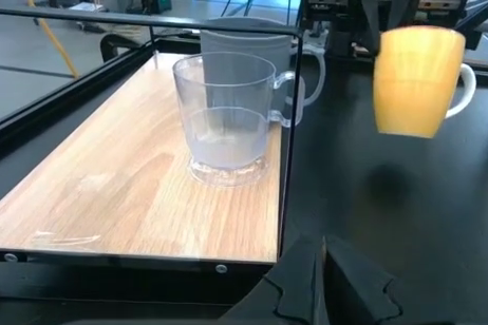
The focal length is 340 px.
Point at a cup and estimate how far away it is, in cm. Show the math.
Pixel: (419, 68)
Opposite edges: (424, 26), (424, 136)
Size in pixels = 136 - 26 = 110 px
Actual size ~ 10.3 cm
Distance from the camera = focal length * actual size / size in pixels = 340 * 10.3 / 110 = 31.8 cm
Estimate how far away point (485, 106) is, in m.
0.549
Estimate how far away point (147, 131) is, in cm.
33.0
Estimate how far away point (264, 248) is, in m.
0.214
